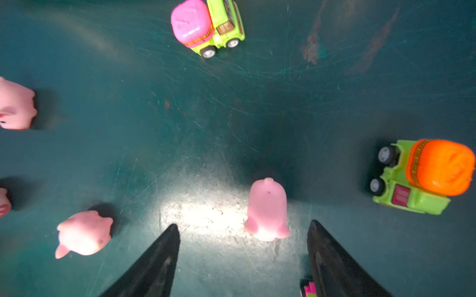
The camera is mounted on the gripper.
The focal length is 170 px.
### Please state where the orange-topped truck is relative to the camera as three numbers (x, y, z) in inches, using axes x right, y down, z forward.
(4.4, 1.0, 4.0)

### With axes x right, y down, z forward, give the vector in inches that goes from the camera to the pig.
(0.8, 2.0, 4.7)

